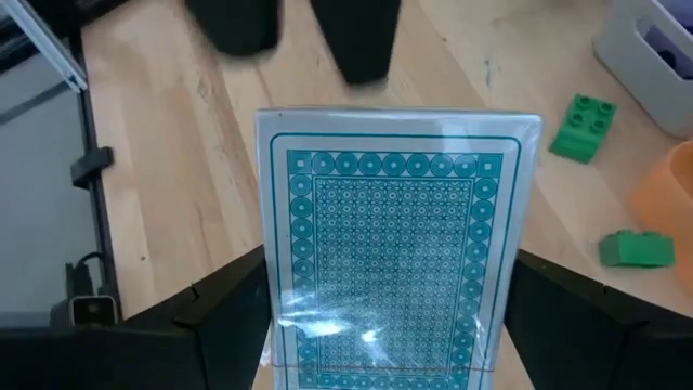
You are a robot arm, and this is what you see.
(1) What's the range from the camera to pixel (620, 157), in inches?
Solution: ~11.1 in
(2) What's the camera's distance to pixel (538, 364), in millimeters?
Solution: ~81 mm
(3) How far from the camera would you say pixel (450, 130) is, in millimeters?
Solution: ~79 mm
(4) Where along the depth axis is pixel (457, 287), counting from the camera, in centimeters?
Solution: ~9.1 cm
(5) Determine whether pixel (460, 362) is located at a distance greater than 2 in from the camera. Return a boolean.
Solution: true
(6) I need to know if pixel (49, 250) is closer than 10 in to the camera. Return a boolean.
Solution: false
